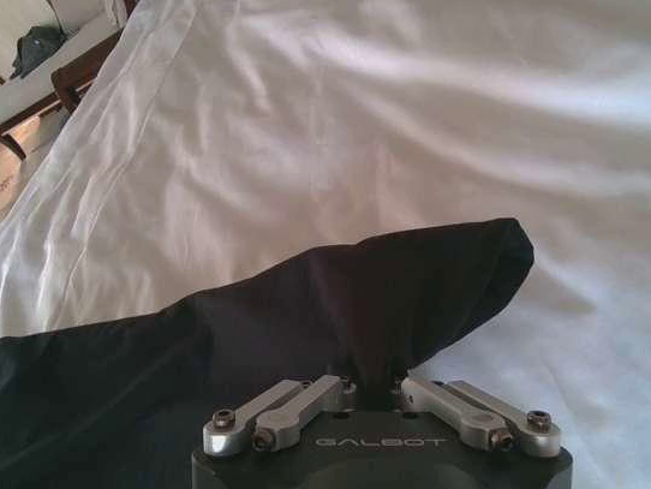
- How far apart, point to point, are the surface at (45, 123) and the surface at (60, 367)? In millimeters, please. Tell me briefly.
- Estimated: 4262 millimeters.
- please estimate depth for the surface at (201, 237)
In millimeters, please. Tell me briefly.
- The camera is 487 millimeters from the surface at (201, 237).
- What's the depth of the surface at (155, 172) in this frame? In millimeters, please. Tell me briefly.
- It's 626 millimeters away.
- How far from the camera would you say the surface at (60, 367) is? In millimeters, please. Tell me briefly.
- The surface at (60, 367) sits about 420 millimeters away.
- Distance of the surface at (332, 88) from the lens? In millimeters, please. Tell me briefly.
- The camera is 526 millimeters from the surface at (332, 88).
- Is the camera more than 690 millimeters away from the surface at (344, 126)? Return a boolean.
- false
